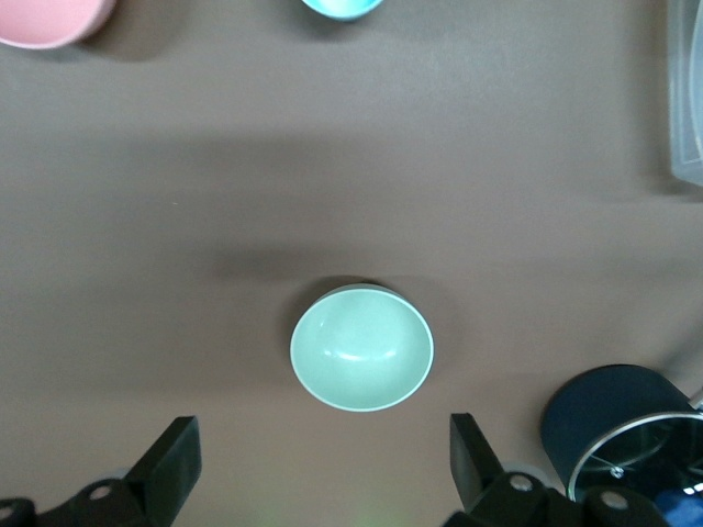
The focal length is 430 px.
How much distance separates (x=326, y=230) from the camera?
408 millimetres

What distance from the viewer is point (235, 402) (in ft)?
1.582

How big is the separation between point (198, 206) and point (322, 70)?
6.62 inches

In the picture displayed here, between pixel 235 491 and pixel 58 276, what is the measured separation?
330 millimetres

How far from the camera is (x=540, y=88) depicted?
35.9 cm

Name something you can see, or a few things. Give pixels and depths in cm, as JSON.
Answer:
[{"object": "green bowl", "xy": [363, 349], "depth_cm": 44.4}]

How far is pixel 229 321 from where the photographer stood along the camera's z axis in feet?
1.458

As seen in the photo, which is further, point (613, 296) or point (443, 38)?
point (613, 296)

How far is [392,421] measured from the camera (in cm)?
49.0

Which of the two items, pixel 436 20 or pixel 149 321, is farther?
pixel 149 321

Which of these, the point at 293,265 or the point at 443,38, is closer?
the point at 443,38

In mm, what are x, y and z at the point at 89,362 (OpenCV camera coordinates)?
(-292, 108, 465)

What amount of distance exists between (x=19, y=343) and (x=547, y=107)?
58.2 cm

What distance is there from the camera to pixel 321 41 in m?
0.348

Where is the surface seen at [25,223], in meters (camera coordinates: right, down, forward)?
(-0.318, -0.041, 0.408)

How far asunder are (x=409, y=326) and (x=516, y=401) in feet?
0.552

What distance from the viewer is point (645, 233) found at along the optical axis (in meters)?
0.404

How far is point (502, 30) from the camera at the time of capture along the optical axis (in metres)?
0.343
